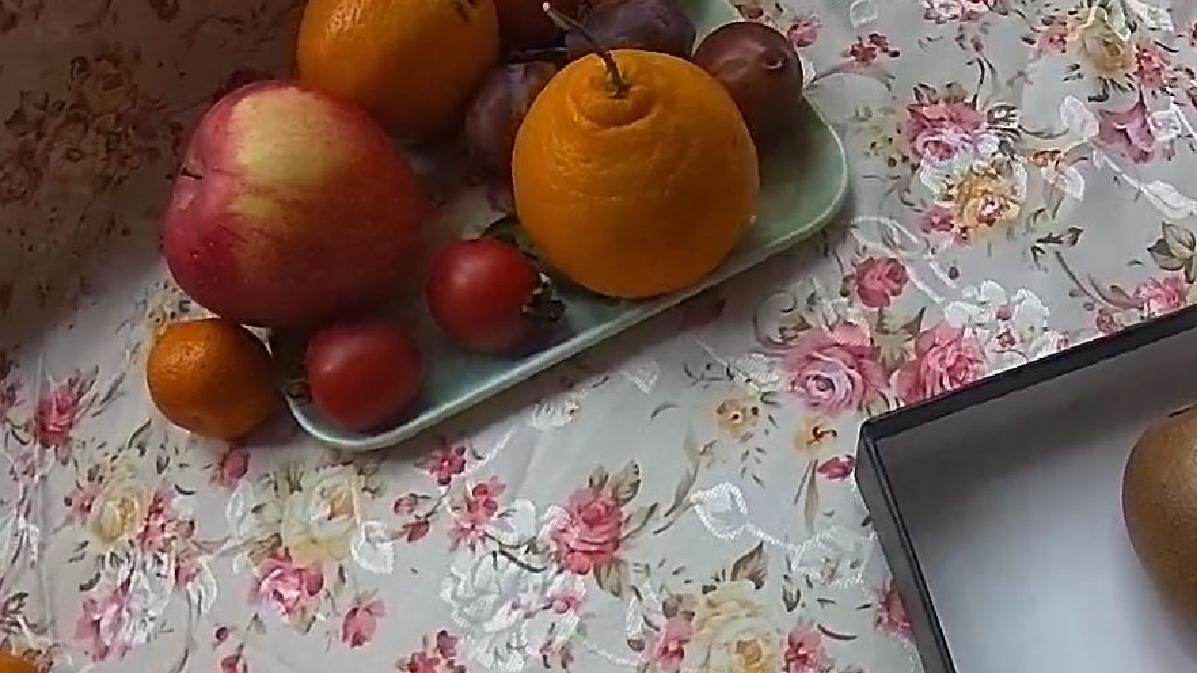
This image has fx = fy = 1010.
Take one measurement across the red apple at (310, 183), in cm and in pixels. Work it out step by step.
True size ≈ 6.9 cm
Endpoints: (253, 326), (343, 103)
Size in the image = √((343 - 253)² + (326 - 103)²) = 240 px
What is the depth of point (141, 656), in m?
0.299
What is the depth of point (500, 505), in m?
0.288
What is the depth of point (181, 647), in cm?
29.6
